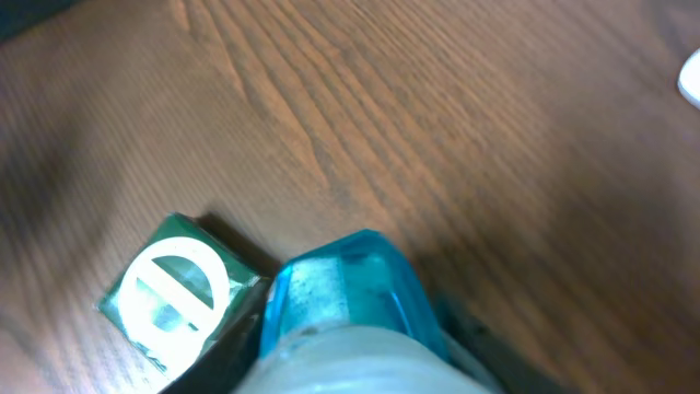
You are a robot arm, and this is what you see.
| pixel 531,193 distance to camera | 20.2 cm |
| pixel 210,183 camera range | 22.1 cm |
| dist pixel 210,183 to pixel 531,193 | 19.1 cm |
